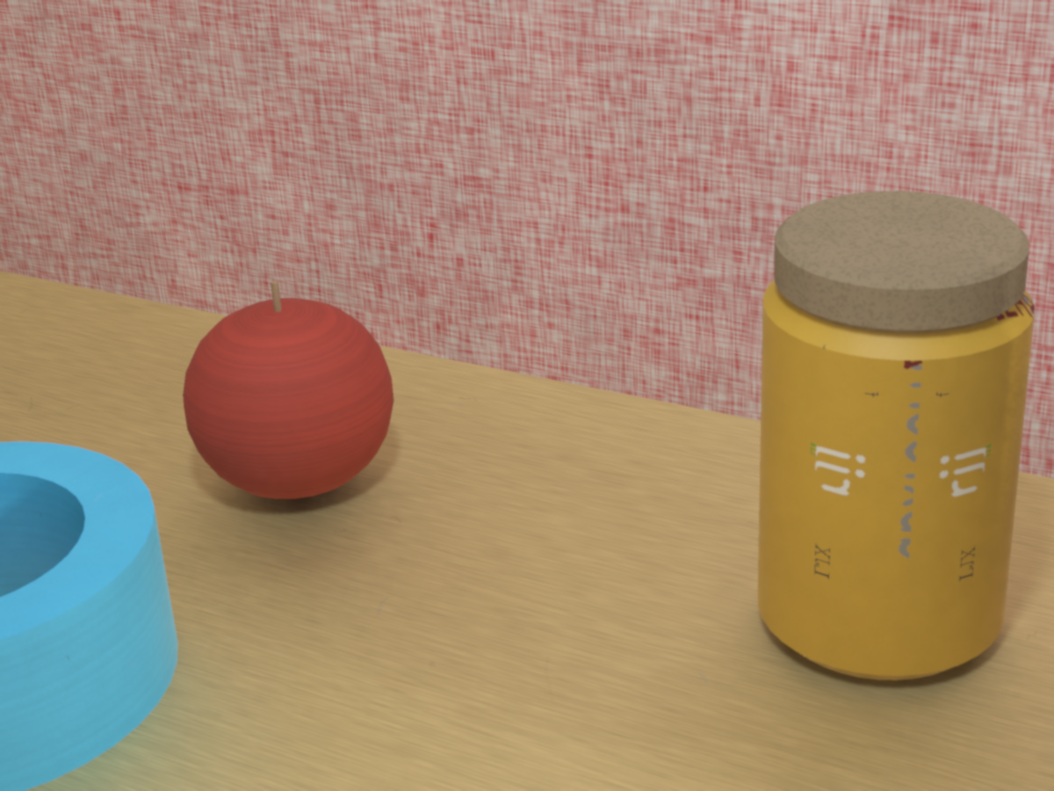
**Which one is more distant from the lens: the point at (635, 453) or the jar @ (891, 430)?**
the point at (635, 453)

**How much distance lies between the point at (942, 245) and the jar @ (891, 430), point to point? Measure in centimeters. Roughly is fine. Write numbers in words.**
five centimetres

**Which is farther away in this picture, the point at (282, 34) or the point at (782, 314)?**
the point at (282, 34)

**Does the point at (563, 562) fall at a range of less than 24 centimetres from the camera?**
no

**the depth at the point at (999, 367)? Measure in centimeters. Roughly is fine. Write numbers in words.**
forty-three centimetres

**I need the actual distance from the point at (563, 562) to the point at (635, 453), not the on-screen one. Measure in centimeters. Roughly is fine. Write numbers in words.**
seven centimetres

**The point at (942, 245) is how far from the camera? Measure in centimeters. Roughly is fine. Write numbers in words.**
forty-three centimetres

